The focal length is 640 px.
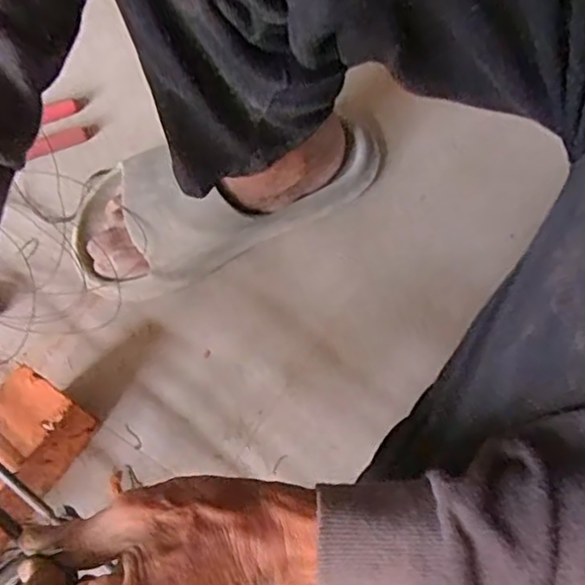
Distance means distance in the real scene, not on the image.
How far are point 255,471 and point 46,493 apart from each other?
173 mm

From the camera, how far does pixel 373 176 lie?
0.602 metres

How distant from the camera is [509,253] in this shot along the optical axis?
1.979 feet

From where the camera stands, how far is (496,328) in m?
0.342

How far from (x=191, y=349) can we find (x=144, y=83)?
0.263 metres

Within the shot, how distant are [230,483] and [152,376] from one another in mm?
269

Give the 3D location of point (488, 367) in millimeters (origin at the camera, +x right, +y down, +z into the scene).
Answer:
(95, 40, 327)

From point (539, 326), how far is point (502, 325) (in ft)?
0.072

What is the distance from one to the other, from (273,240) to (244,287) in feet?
0.159

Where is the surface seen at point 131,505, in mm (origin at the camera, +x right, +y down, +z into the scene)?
(-69, 92, 260)

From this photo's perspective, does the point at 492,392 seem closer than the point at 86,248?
Yes

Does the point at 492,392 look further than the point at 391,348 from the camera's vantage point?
No

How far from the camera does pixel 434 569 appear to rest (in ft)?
0.834

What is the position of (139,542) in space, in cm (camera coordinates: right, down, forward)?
(-6.5, 10.7, 25.5)

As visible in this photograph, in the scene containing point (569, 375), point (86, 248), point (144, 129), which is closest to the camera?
point (569, 375)

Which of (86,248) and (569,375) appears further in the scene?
(86,248)

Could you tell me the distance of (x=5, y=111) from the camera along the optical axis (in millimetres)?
251

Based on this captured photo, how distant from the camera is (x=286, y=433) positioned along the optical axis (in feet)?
1.738

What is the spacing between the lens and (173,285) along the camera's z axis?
1.822ft

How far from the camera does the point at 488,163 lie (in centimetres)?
62.3

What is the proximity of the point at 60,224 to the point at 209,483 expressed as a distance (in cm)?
36.2

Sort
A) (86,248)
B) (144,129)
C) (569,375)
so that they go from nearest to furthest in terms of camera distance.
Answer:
(569,375) → (86,248) → (144,129)

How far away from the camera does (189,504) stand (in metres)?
0.262
